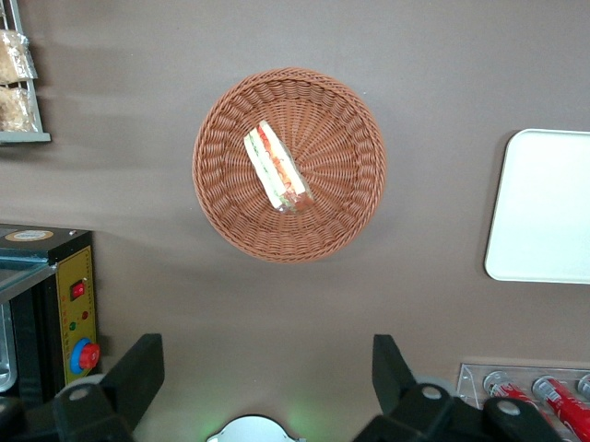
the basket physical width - 29.0 cm
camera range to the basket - 56.7 cm
